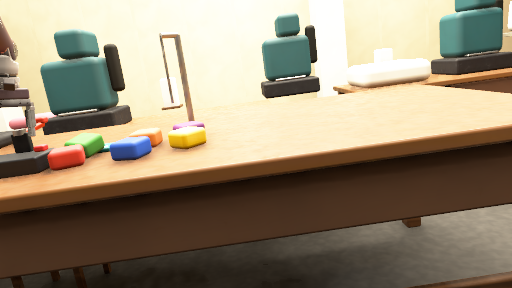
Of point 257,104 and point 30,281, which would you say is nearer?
point 30,281

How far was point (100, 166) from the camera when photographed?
99.8cm

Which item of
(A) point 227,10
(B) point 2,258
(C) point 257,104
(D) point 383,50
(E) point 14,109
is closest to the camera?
(B) point 2,258

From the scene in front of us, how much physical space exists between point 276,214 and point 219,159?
7.82 inches

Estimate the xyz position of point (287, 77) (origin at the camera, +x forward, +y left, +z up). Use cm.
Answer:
(280.5, -24.7, 52.2)

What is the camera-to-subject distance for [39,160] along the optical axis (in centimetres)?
101.4

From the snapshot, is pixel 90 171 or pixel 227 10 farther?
pixel 227 10

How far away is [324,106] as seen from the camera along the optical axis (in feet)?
5.120

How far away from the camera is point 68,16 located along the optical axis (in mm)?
4824

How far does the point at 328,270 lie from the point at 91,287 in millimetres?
1203

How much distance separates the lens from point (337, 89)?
297.7 centimetres

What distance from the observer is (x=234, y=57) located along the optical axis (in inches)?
199.17

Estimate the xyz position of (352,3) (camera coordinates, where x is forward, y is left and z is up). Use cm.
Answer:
(499.1, -134.8, 196.2)

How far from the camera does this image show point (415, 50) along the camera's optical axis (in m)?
5.179

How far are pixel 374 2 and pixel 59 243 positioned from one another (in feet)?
16.908

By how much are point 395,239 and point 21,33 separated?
5.289m

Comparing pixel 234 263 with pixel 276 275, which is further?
pixel 234 263

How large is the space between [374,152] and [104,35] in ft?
16.149

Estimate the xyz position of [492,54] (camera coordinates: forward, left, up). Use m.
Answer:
(2.612, -1.729, 0.654)

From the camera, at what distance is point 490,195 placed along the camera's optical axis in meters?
0.917

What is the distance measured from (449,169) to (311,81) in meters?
1.955

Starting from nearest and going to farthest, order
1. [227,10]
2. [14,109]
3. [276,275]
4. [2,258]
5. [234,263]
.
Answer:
[2,258]
[276,275]
[234,263]
[14,109]
[227,10]

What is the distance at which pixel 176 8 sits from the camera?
4.878 meters
